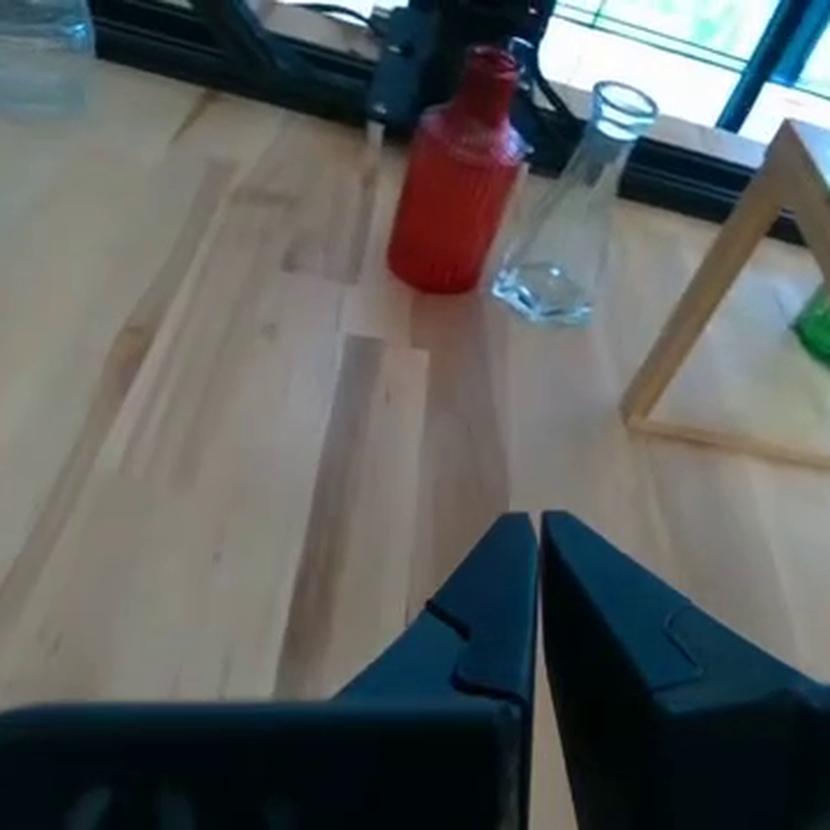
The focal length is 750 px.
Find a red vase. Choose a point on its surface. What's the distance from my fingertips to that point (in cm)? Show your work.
Where the fingertips would meet: pixel (540, 543), depth ~ 10.9 cm
Red vase: pixel (466, 151), depth ~ 38.1 cm
Ahead = object depth - fingertip depth = 38.1 - 10.9 = 27.2 cm
Right of the fingertips ~ -1.1 cm
Down from the fingertips ~ -15.4 cm
Total distance = sqrt(ahead**2 + right**2 + down**2) = sqrt(27.2**2 + (-1.1)**2 + (-15.4)**2) = 31.3 cm
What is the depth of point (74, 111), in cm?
46.0
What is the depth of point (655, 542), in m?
0.352
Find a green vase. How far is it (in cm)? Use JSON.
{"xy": [819, 326], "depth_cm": 49.8}
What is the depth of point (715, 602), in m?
0.337
